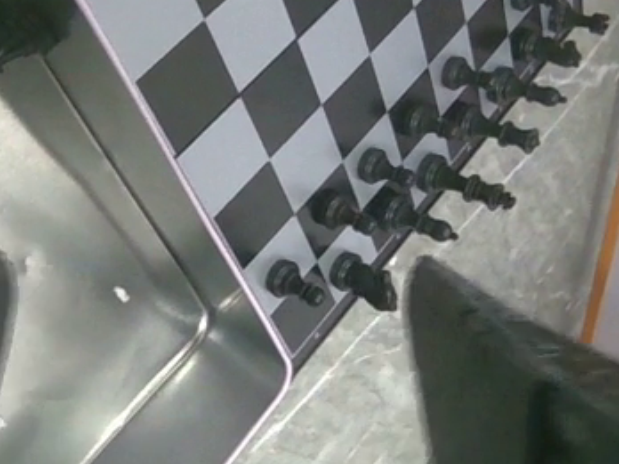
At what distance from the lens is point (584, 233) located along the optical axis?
2.041ft

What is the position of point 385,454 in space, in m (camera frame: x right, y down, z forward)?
(0.045, 0.135, 0.488)

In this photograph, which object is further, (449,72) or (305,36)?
(449,72)

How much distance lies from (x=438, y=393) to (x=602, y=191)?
0.536 m

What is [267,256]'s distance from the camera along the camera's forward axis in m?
0.306

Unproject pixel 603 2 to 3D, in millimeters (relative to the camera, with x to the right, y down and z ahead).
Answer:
(189, -149, 504)

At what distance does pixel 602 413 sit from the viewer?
0.259ft

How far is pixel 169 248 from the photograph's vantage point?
273mm

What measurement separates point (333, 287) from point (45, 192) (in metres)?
0.153

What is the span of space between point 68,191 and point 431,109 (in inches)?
7.04

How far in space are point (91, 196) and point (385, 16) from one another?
0.460ft

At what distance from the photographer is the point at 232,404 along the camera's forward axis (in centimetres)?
28.9

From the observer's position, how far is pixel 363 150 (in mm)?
329

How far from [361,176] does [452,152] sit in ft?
0.250

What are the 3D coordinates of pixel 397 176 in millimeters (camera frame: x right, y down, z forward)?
(38, -25, 346)

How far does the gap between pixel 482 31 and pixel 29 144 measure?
23.2 centimetres

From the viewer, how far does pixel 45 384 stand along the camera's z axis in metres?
0.260

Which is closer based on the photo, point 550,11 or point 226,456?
point 226,456

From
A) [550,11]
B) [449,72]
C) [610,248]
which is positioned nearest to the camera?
[449,72]

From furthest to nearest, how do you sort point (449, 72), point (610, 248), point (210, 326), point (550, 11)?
point (610, 248) → point (550, 11) → point (449, 72) → point (210, 326)

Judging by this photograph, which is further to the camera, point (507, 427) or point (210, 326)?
point (210, 326)

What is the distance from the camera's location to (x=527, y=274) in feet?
1.845

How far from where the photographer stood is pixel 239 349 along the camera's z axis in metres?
0.307
